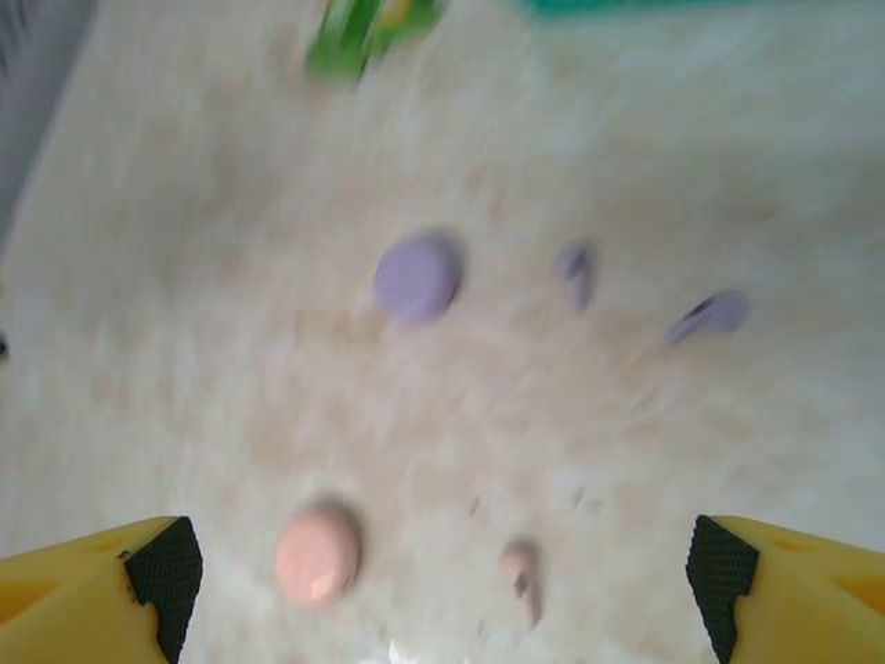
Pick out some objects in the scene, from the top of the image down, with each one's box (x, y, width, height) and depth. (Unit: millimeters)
1. green plastic object: [306, 0, 134, 80], 394 mm
2. small purple clay piece: [373, 234, 87, 90], 297 mm
3. small purple clay piece: [555, 242, 37, 69], 267 mm
4. purple round clay piece: [555, 242, 34, 37], 267 mm
5. small purple clay piece: [665, 289, 84, 57], 239 mm
6. purple round clay piece: [709, 289, 40, 43], 239 mm
7. small pink clay piece: [275, 508, 85, 99], 291 mm
8. small pink clay piece: [501, 541, 40, 87], 250 mm

